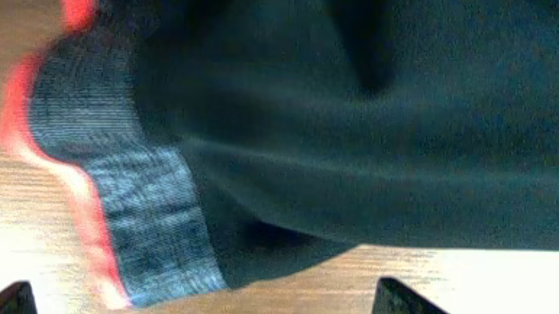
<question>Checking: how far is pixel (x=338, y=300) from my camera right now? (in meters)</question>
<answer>0.189 m</answer>
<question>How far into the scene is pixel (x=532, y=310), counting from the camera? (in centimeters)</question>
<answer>19.2 cm</answer>
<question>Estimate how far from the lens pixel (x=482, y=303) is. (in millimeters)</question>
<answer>191 mm</answer>
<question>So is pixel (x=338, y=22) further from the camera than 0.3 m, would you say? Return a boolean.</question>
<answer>False</answer>
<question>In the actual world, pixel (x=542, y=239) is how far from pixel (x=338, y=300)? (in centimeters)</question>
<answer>7.2 cm</answer>
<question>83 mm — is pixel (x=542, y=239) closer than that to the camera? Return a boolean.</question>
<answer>False</answer>
